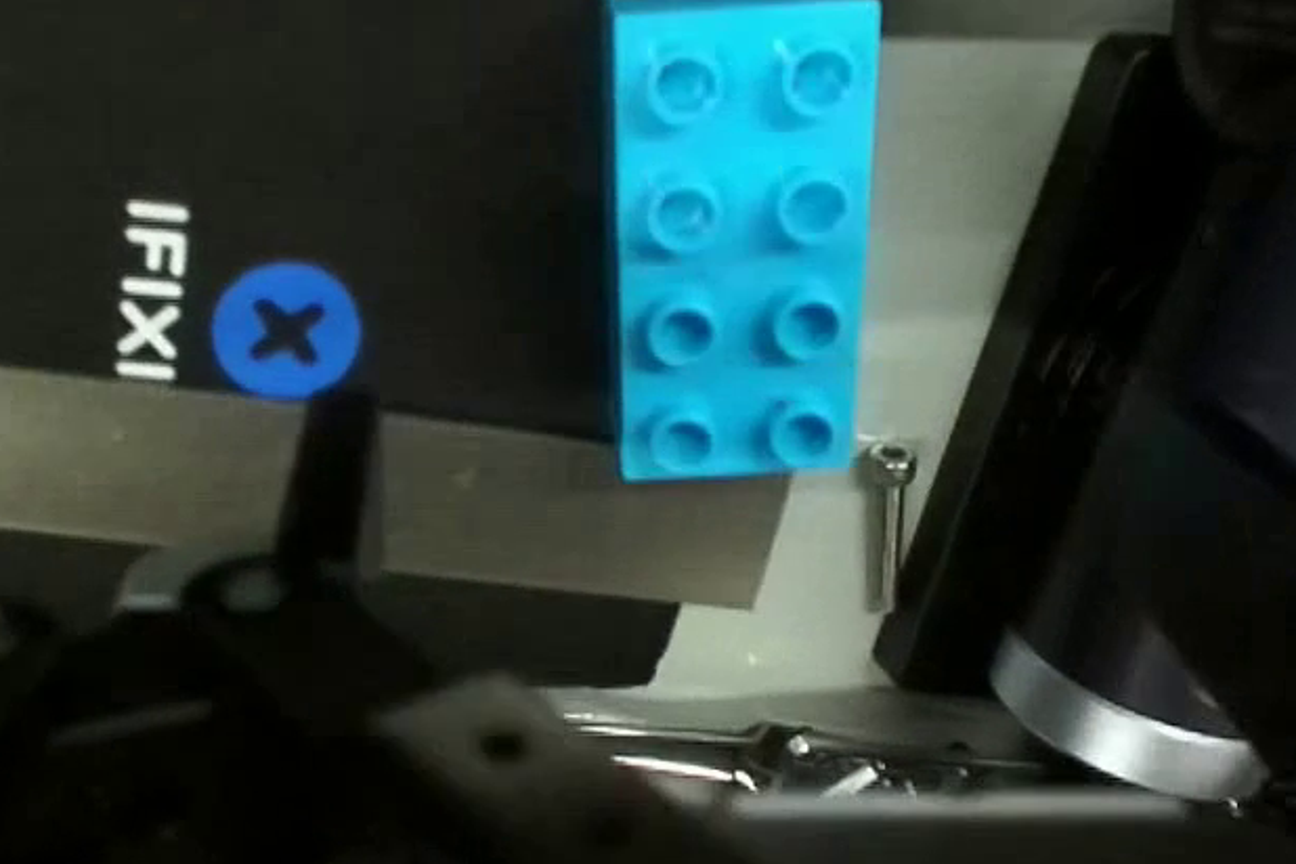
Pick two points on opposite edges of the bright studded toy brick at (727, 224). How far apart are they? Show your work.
True size ≈ 3.3 cm
Opposite edges: (613, 227), (869, 222)
Size in pixels = √((869 - 613)² + (227 - 222)²) = 256 px
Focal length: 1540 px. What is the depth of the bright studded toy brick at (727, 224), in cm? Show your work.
Depth = focal length · true size / size in pixels = 1540 · 3.3 / 256 = 19.9 cm
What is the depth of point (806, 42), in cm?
18.7
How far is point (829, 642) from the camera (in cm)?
28.5
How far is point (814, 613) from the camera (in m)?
0.282
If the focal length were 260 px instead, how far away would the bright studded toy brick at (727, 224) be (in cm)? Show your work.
Depth = focal length · true size / size in pixels = 260 · 3.3 / 256 = 3.4 cm
